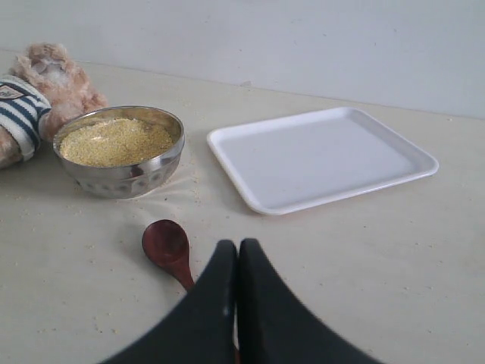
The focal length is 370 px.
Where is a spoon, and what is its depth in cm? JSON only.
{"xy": [164, 240], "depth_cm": 36.0}
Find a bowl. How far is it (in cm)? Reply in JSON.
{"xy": [130, 181], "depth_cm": 37.4}
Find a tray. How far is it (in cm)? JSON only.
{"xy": [289, 164], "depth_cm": 48.3}
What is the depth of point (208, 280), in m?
0.09
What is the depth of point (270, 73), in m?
0.68
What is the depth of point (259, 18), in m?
0.63
